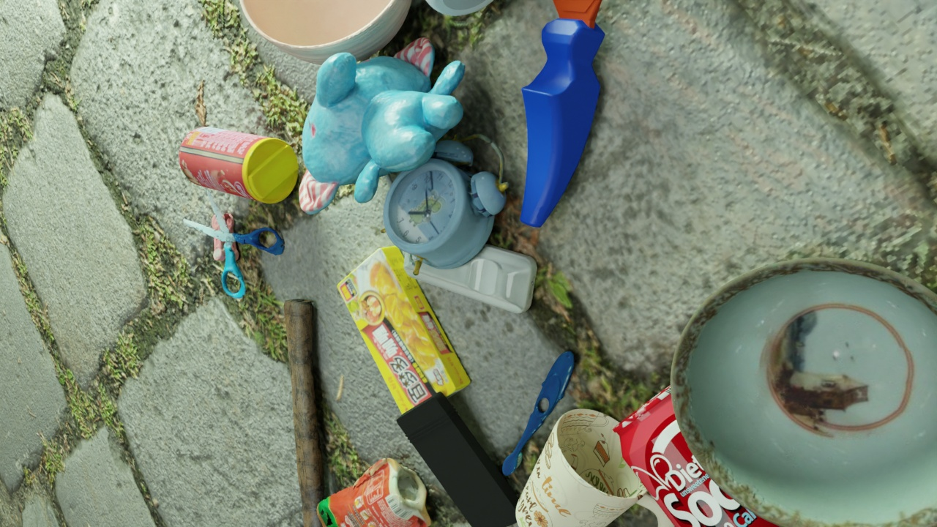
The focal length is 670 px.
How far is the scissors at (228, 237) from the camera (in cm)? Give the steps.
Opposite edges: (206, 190), (280, 254)
True size parallel to the image plane ≈ 11.0 cm
Size in pixels = √((280 − 206)² + (254 − 190)²) = 98 px
Depth = focal length × true size ÷ size in pixels = 670 × 11.0 ÷ 98 = 75.2 cm
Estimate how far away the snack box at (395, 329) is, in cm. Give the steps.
Opposite edges: (371, 254), (447, 396)
True size parallel to the image plane ≈ 15.3 cm
Size in pixels = √((447 − 371)² + (396 − 254)²) = 161 px
Depth = focal length × true size ÷ size in pixels = 670 × 15.3 ÷ 161 = 63.7 cm
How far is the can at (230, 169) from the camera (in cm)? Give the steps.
Opposite edges: (178, 153), (298, 174)
True size parallel to the image plane ≈ 12.9 cm
Size in pixels = √((298 − 178)² + (174 − 153)²) = 122 px
Depth = focal length × true size ÷ size in pixels = 670 × 12.9 ÷ 122 = 70.8 cm
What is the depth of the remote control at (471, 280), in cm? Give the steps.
Opposite edges: (403, 252), (533, 295)
True size parallel to the image plane ≈ 12.0 cm
Size in pixels = √((533 − 403)² + (295 − 252)²) = 137 px
Depth = focal length × true size ÷ size in pixels = 670 × 12.0 ÷ 137 = 58.7 cm
